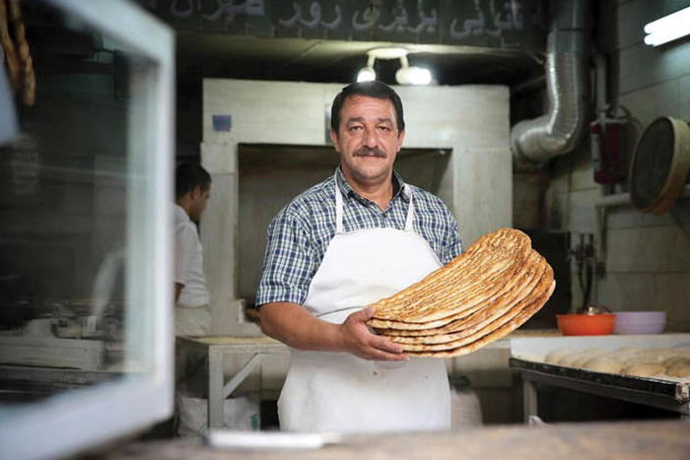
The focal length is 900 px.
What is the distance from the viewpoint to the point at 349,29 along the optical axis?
5041 millimetres

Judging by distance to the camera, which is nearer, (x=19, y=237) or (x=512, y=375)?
(x=19, y=237)

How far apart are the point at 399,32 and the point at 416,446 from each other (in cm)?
418

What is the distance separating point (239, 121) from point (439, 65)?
4.94 feet

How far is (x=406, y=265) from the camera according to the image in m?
2.36

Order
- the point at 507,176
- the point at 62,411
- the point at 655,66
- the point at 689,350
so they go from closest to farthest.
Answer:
the point at 62,411, the point at 689,350, the point at 655,66, the point at 507,176

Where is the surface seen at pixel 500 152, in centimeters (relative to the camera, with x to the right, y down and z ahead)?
(98, -49, 564)

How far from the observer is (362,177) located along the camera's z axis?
2.32 metres

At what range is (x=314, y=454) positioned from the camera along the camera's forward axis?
1.12m

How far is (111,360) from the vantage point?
2055 mm

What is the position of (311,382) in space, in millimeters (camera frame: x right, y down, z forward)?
(-87, 401, 2355)

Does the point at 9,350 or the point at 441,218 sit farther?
the point at 441,218

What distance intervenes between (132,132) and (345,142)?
3.84 ft

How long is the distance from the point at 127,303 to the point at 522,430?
1.90ft

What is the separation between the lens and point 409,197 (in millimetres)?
2443

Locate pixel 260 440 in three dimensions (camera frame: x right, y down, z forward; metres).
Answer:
(-0.11, 0.27, 1.15)

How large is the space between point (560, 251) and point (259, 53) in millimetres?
2261

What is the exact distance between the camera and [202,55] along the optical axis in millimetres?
5702

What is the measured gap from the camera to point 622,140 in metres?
5.03

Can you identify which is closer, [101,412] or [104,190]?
[101,412]

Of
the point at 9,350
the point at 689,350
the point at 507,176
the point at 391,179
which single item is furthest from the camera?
the point at 507,176

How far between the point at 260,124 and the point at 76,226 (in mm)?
3618

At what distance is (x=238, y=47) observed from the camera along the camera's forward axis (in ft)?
17.8
